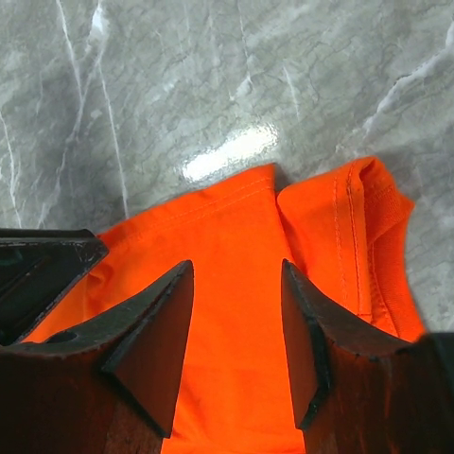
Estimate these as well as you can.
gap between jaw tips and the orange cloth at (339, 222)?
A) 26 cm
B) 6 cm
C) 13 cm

B

